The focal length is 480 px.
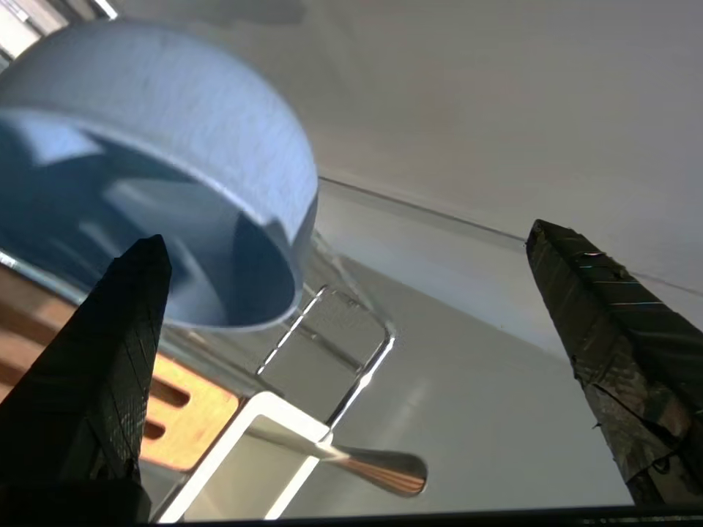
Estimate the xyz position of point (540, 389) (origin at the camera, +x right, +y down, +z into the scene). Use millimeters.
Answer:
(97, 65, 253)

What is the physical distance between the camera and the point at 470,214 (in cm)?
32.0

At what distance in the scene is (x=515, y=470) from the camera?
0.232 m

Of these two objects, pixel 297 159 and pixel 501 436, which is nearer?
pixel 297 159

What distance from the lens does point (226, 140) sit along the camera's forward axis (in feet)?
0.376

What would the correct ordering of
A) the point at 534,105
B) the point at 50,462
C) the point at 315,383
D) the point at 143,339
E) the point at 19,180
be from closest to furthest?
1. the point at 50,462
2. the point at 143,339
3. the point at 19,180
4. the point at 534,105
5. the point at 315,383

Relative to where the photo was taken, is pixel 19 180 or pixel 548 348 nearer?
pixel 19 180

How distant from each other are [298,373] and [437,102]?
171mm

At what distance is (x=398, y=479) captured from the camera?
0.233 meters

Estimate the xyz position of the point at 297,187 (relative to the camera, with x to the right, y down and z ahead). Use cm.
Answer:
(-1.6, -2.2, 13.6)

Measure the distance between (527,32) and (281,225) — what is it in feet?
0.373

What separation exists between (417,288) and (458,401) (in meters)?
0.087

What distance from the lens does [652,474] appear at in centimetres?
8.4

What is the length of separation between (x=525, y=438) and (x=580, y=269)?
0.530 ft

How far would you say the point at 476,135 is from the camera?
24.0 cm

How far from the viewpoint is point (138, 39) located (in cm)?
11.4

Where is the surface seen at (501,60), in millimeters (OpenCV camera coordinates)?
(57, -78, 187)

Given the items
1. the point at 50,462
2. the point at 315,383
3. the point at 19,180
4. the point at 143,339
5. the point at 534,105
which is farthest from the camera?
the point at 315,383

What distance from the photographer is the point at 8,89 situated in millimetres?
104

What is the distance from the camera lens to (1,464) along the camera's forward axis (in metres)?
0.059

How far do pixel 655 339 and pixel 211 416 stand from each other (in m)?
0.176

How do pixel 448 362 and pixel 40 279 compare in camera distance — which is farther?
pixel 448 362

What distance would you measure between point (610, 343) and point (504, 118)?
148 mm
